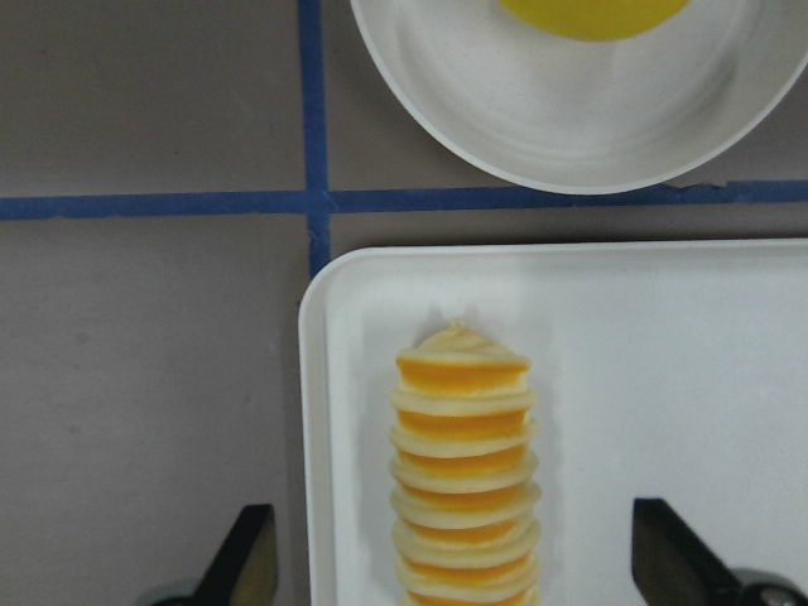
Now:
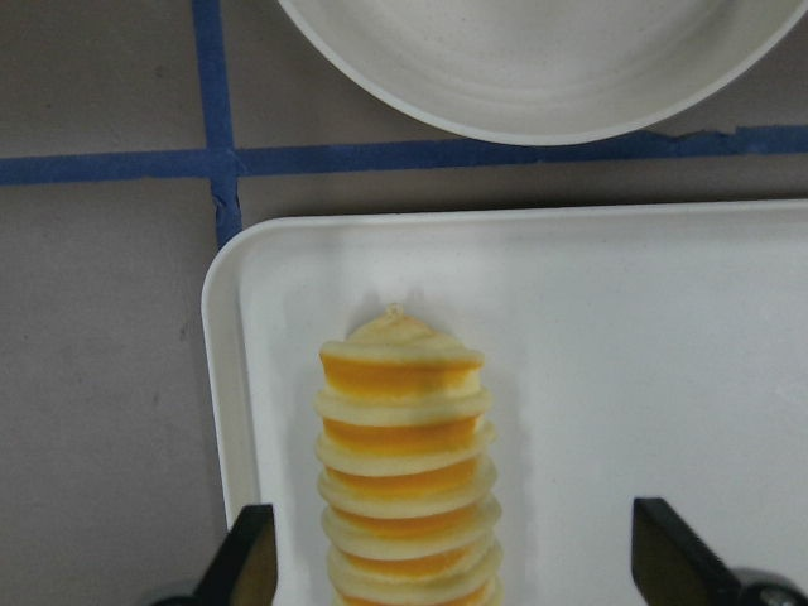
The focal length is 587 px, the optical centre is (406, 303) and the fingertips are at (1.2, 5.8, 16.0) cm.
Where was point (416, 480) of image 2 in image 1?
[479, 460]
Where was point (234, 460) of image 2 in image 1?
[315, 450]
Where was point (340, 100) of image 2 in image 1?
[417, 154]
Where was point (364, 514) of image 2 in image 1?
[433, 490]
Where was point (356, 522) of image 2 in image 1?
[426, 497]
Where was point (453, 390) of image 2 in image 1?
[509, 388]
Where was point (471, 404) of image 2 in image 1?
[522, 400]
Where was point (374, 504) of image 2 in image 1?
[443, 481]
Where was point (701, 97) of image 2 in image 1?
[704, 160]
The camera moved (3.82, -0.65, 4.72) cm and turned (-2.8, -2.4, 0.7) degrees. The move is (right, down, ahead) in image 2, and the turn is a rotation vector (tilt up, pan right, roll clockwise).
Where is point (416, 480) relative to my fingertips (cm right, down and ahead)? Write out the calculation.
Match in image 1: (479, 460)
Lens distortion: small
Corrected for the turn = (479, 460) rotated by (2.8, 2.4, -0.7) degrees = (505, 429)
Disparity in x = 505 - 416 = 89 px
Pixels from centre = 505 - 406 = 99 px
Depth = (focal length × move right - pixels from centre × move ahead) / disparity = (587 × 3.82 - 99 × 4.72) / 89 = (2242.34 - 467.28) / 89 = 1775.06 / 89 = 19.9 cm
Right of the camera = (x - centre x) × depth / focal length = (416 - 406) × 19.9 / 587 = 0.3 cm
Down from the camera = (y - centre y) × depth / focal length = (480 - 303) × 19.9 / 587 = 6.0 cm
Offset = (right, down, depth) - fingertips = (0.3, 6.0, 19.9) - (1.2, 5.8, 16.0) = (-0.9, 0.2, 3.9) cm
Would the fingertips close on that exact spot? no
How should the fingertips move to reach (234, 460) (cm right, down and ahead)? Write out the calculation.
Match in image 1: (315, 450)
Lens distortion: small
Corrected for the turn = (315, 450) rotated by (2.8, 2.4, -0.7) degrees = (342, 420)
Disparity in x = 342 - 234 = 108 px
Pixels from centre = 342 - 406 = -64 px
Depth = (focal length × move right - pixels from centre × move ahead) / disparity = (587 × 3.82 - (-64) × 4.72) / 108 = (2242.34 - (-302.08)) / 108 = 2544.42 / 108 = 23.6 cm
Right of the camera = (x - centre x) × depth / focal length = (234 - 406) × 23.6 / 587 = -6.9 cm
Down from the camera = (y - centre y) × depth / focal length = (460 - 303) × 23.6 / 587 = 6.3 cm
Offset = (right, down, depth) - fingertips = (-6.9, 6.3, 23.6) - (1.2, 5.8, 16.0) = (-8.1, 0.5, 7.6) cm
Would the fingertips close on that exact spot? no
